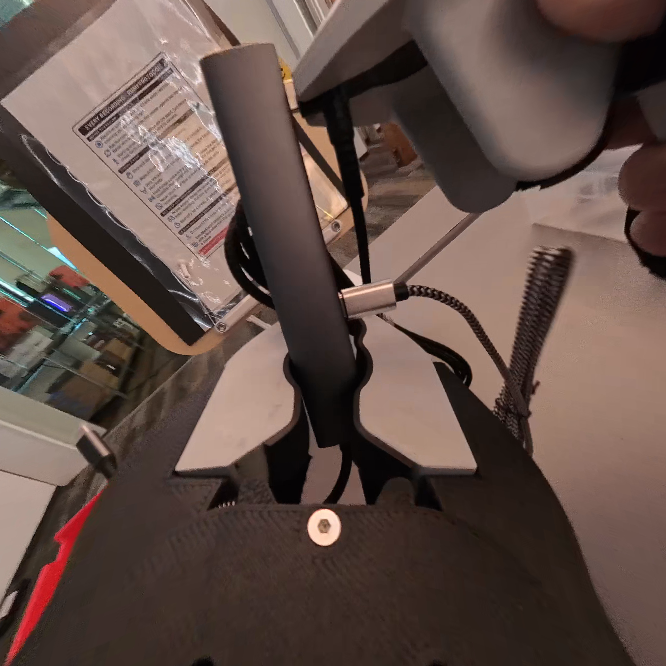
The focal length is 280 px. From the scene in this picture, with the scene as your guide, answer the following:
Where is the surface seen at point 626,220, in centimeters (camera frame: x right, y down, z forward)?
(10.9, -4.2, 10.4)

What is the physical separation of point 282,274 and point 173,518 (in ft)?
0.20

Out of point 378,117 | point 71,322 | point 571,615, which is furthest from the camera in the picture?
point 71,322

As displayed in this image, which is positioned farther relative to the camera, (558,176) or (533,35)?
(558,176)

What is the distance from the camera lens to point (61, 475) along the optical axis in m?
2.54

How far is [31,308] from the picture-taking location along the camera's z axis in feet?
10.08

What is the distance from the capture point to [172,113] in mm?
311

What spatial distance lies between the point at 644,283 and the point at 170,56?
516mm

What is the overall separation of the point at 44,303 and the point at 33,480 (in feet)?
6.70

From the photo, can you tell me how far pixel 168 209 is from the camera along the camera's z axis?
329 millimetres

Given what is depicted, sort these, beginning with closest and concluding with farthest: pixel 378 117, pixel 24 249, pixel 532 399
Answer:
pixel 378 117, pixel 532 399, pixel 24 249

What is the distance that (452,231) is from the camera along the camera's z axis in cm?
44.7

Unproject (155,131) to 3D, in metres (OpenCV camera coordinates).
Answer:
(-0.197, -0.224, 0.311)

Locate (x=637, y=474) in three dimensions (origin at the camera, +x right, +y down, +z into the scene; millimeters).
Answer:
(192, 89, 176)

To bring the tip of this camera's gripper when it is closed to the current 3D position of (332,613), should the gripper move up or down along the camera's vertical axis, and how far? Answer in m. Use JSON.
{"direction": "down", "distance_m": 0.050}

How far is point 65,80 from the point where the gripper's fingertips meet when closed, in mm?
396

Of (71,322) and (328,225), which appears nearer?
(328,225)

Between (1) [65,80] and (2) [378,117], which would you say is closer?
(2) [378,117]

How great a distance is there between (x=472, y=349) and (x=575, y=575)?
0.888 feet

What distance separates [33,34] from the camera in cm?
27.6

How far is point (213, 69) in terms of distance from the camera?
7.4 cm

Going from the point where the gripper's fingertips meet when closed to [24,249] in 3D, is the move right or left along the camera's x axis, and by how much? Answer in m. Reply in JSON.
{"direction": "left", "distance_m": 5.126}

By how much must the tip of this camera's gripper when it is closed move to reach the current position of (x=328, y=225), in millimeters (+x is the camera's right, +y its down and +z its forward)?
(-5, -124, 204)

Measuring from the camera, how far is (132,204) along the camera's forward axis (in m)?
0.32

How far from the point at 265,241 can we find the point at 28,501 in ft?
11.95

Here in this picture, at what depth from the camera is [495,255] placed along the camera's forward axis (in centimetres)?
36.4

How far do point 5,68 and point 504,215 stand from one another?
0.59m
